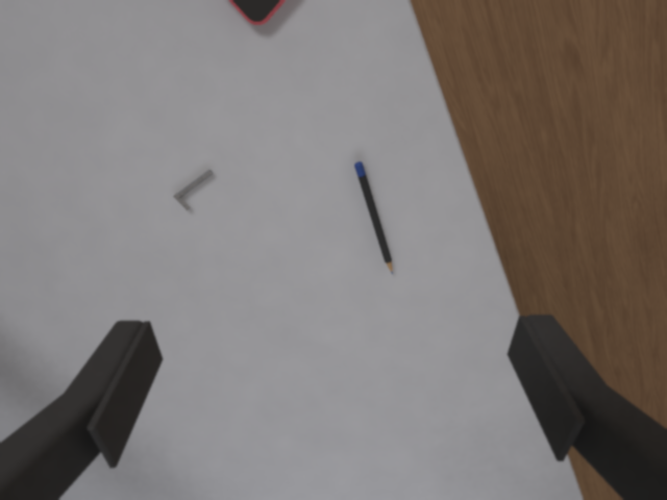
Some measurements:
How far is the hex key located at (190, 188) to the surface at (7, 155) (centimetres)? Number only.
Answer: 14.9
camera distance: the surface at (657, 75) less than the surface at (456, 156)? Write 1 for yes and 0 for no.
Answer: 0
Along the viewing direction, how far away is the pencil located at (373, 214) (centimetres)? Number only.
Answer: 36.6
